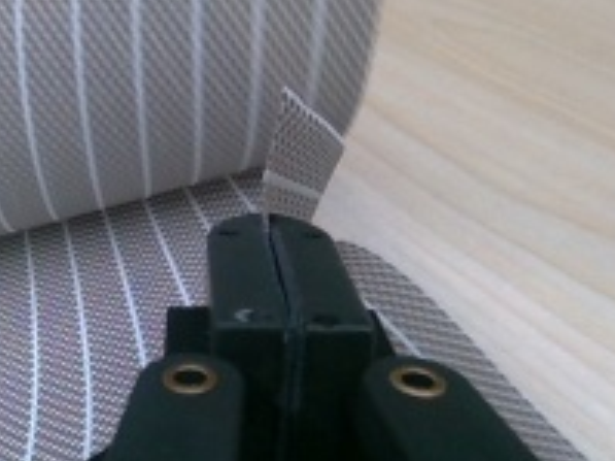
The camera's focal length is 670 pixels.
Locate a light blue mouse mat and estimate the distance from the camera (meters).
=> I can't spot any light blue mouse mat.
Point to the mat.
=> (298, 140)
